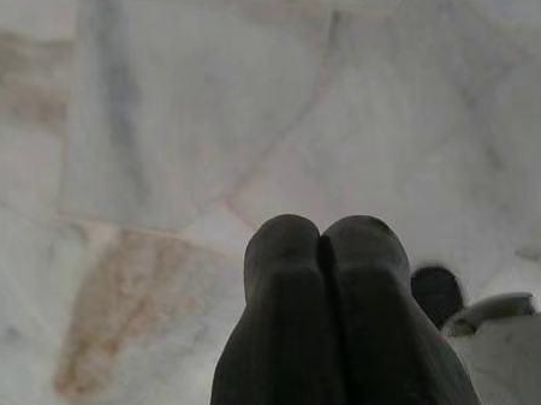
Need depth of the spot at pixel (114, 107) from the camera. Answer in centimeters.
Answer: 65.6 cm
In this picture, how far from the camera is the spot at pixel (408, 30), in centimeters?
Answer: 59.3 cm
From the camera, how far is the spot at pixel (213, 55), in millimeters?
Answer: 632 mm
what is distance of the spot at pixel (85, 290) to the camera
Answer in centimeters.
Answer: 66.9 cm
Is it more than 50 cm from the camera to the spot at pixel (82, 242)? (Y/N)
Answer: Y
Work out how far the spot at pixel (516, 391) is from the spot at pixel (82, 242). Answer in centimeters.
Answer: 59.1 cm
